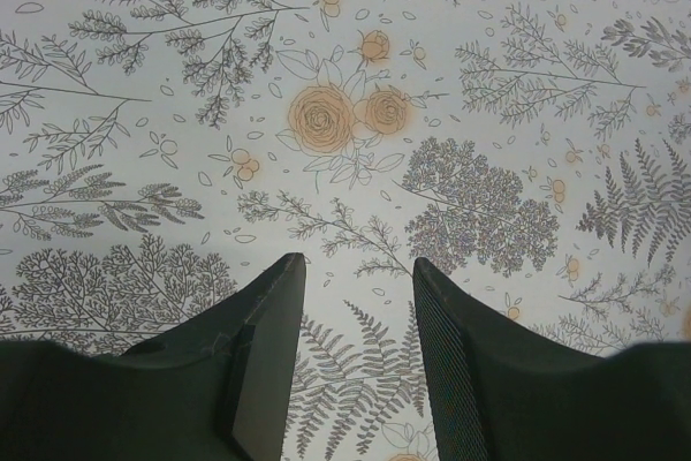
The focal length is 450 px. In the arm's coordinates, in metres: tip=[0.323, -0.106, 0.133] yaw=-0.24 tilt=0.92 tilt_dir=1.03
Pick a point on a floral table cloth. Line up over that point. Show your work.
Floral table cloth: at (502, 106)
Where the gripper would land: (283, 241)
Gap right in the picture ≈ 0.146 m
Gap up in the picture ≈ 0.087 m
Picture right, in the arm's axes = (cos(yaw), sin(yaw)) = (cos(-0.24), sin(-0.24)) = (0.971, -0.238)
Picture up, in the arm's axes = (-sin(yaw), cos(yaw)) = (0.238, 0.971)
Move = gap right · picture right + gap up · picture up = 0.146 · (0.971, -0.238) + 0.087 · (0.238, 0.971) = (0.162, 0.050) m
Target = tip + move = (0.323, -0.106) + (0.162, 0.050) = (0.485, -0.056) m
Distance to move = √(0.162² + 0.050²) = 0.170 m
Lined up before the move (within 0.02 m)? 0.170 ≥ 0.02, so no
